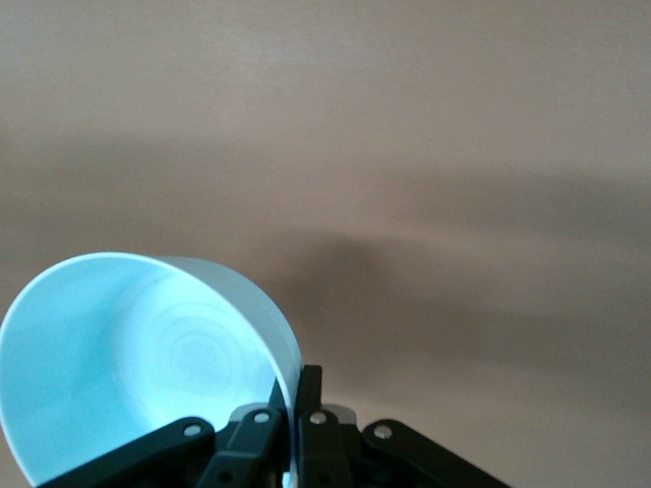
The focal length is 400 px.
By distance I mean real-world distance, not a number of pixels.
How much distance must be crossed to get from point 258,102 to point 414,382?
0.211 meters

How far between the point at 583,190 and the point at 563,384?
0.125 meters

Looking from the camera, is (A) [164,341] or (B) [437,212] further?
(B) [437,212]

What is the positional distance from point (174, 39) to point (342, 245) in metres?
0.162

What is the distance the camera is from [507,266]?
0.771ft

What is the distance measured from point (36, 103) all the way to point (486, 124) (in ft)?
0.963

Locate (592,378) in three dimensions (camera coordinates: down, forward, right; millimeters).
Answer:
(84, 245, 166)

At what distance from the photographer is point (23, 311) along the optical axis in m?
0.141

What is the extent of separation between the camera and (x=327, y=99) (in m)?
0.228

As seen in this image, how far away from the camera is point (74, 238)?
295 millimetres

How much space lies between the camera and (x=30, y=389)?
0.504ft

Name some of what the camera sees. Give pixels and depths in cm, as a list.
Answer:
- sky blue bowl (132, 356): 18.3 cm

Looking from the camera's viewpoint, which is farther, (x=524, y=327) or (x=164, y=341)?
(x=524, y=327)

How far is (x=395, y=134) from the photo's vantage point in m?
0.226

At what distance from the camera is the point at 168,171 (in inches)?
10.32

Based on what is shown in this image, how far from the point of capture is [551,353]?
0.805ft

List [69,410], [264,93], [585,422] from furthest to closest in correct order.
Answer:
[585,422] → [264,93] → [69,410]

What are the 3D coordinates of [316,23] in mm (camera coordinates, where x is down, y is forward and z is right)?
(-123, 217, -6)
